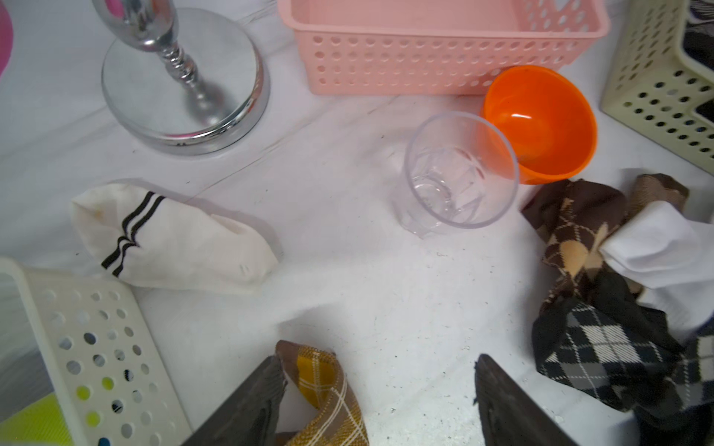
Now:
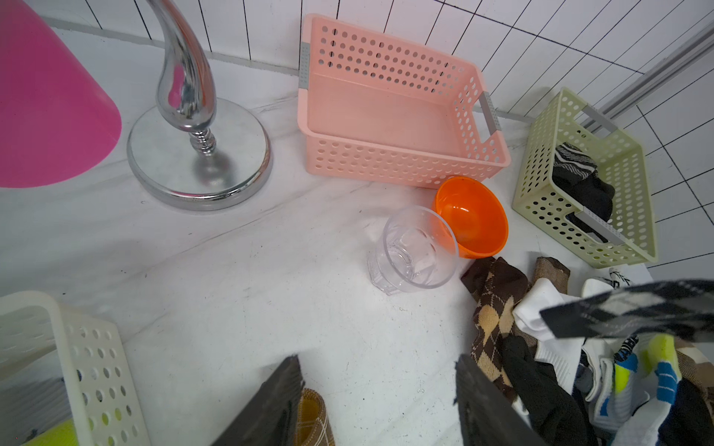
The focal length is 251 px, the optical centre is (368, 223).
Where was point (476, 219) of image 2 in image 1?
[546, 129]
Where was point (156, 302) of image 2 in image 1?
[163, 259]
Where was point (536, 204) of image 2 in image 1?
[643, 97]
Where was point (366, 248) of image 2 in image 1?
[392, 182]
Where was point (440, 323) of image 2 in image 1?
[492, 269]
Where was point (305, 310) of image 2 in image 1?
[322, 260]
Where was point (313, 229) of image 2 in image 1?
[325, 165]
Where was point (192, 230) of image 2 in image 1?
[188, 179]
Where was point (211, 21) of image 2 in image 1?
out of view
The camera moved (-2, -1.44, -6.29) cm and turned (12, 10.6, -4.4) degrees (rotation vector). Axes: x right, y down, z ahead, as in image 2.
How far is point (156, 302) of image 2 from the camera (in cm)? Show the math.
Match in image 1: (163, 259)
Lens distortion: small
With the camera's turn undone = (163, 259) rotated by (-12, -10.6, 4.4) degrees = (50, 306)
Disparity in x = 50 - 156 = -106 px
Pixels from centre = 50 - 368 = -318 px
Depth = (focal length * move right - pixels from centre * move ahead) / disparity = (251 * (-2) - (-318) * (-6.29)) / (-106) = (-502 - 2000.22) / (-106) = -2502.22 / (-106) = 23.6 cm
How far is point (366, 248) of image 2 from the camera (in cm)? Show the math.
Match in image 1: (392, 182)
Lens distortion: small
With the camera's turn undone = (392, 182) rotated by (-12, -10.6, 4.4) degrees = (346, 235)
Disparity in x = 346 - 366 = -20 px
Pixels from centre = 346 - 368 = -22 px
Depth = (focal length * move right - pixels from centre * move ahead) / disparity = (251 * (-2) - (-22) * (-6.29)) / (-20) = (-502 - 138.38) / (-20) = -640.38 / (-20) = 32.0 cm
